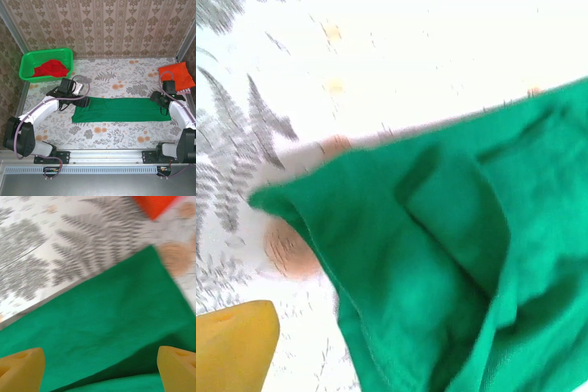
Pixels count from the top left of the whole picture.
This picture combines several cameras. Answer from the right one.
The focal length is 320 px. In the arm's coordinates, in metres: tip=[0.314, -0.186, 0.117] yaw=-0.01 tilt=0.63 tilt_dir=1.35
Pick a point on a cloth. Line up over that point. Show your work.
Cloth: pixel (493, 269)
Spot straight below the gripper: (414, 286)
Offset right in the picture ~ 0.041 m
Offset up in the picture ~ 0.007 m
Picture right, in the arm's axes = (cos(yaw), sin(yaw)) = (cos(-0.01), sin(-0.01)) = (1.000, -0.010)
Picture up, in the arm's axes = (-sin(yaw), cos(yaw)) = (0.010, 1.000)
Move = offset right * picture right + offset up * picture up = 0.041 * (1.000, -0.010) + 0.007 * (0.010, 1.000) = (0.041, 0.007) m
Goal = tip + move = (0.314, -0.186) + (0.041, 0.007) = (0.355, -0.179) m
Distance to move = sqrt(0.041**2 + 0.007**2) = 0.042 m
Lined up before the move (within 0.02 m)? 0.042 >= 0.02, so no
